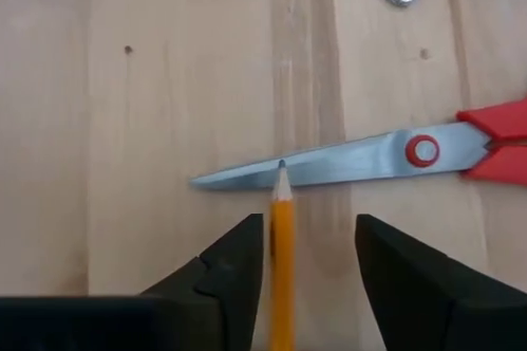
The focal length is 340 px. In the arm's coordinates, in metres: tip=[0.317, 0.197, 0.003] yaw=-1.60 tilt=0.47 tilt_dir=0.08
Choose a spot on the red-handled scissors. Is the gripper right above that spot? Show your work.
Red-handled scissors: pixel (486, 158)
Spot straight below the gripper: (308, 226)
Offset right in the image ≈ 0.059 m
Offset up in the image ≈ 0.023 m
Image right, in the arm's axes = (cos(yaw), sin(yaw)) = (cos(-1.60), sin(-1.60)) = (-0.029, -1.000)
Image up, in the arm's axes = (-sin(yaw), cos(yaw)) = (1.000, -0.029)
Move = offset right * image right + offset up * image up = 0.059 * (-0.029, -1.000) + 0.023 * (1.000, -0.029) = (0.021, -0.060) m
Goal = tip + move = (0.317, 0.197) + (0.021, -0.060) = (0.338, 0.137) m
Length of the move = sqrt(0.021^2 + (-0.060)^2) = 0.064 m
Lined up (within 0.02 m)? 0.064 >= 0.02, so no
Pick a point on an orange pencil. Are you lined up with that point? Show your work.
Orange pencil: pixel (283, 253)
Spot straight below the gripper: (308, 226)
Offset right in the image ≈ -0.008 m
Offset up in the image ≈ -0.008 m
Image right, in the arm's axes = (cos(yaw), sin(yaw)) = (cos(-1.60), sin(-1.60)) = (-0.029, -1.000)
Image up, in the arm's axes = (-sin(yaw), cos(yaw)) = (1.000, -0.029)
Move = offset right * image right + offset up * image up = -0.008 * (-0.029, -1.000) + (-0.008) * (1.000, -0.029) = (-0.008, 0.008) m
Goal = tip + move = (0.317, 0.197) + (-0.008, 0.008) = (0.309, 0.205) m
Length of the move = sqrt((-0.008)^2 + 0.008^2) = 0.011 m
Lined up (within 0.02 m)? 0.011 < 0.02, so yes
